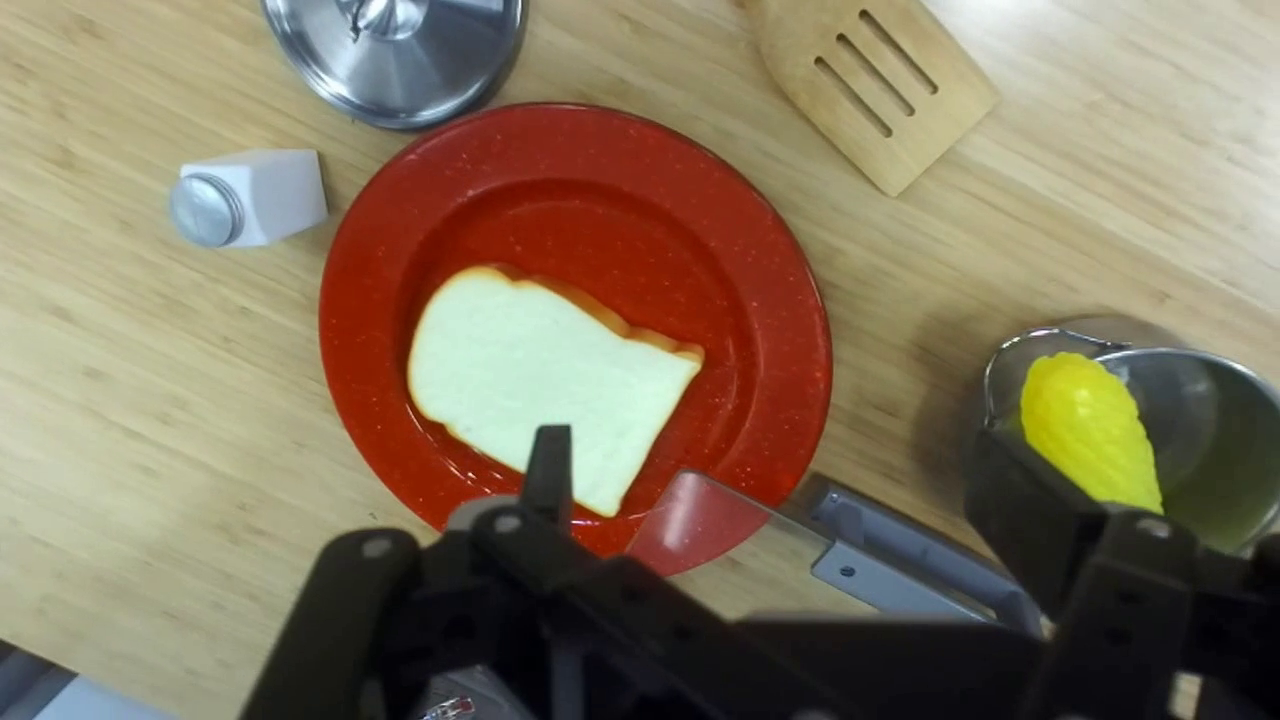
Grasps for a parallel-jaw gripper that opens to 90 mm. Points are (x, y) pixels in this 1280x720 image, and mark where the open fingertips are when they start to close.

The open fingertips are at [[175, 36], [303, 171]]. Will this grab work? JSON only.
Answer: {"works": false, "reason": "slips"}

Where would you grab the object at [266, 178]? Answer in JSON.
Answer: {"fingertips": [[188, 138], [314, 256]]}

